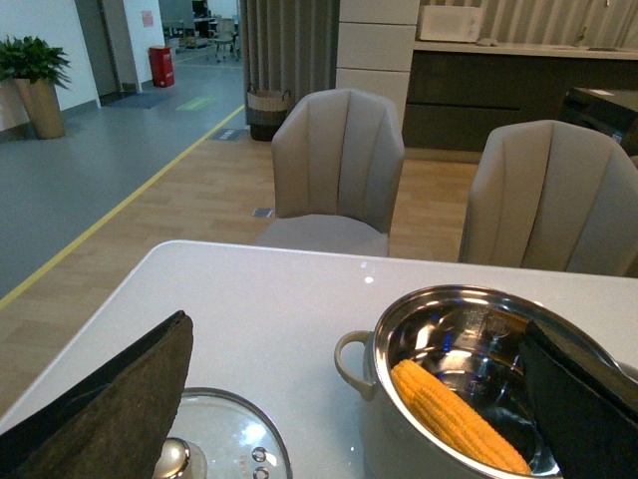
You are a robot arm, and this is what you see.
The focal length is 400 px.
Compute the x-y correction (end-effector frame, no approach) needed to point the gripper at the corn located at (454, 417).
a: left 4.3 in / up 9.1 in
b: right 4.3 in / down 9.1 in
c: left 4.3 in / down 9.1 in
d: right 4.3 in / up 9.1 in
b: right 4.3 in / down 9.1 in
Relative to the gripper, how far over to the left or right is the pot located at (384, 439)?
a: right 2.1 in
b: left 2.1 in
a: right 2.1 in
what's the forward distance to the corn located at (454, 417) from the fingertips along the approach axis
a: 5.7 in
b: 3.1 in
a: 5.7 in
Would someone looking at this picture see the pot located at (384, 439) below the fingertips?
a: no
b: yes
b: yes
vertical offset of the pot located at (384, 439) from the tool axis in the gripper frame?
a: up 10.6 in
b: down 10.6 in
b: down 10.6 in
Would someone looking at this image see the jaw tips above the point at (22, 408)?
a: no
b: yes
b: yes
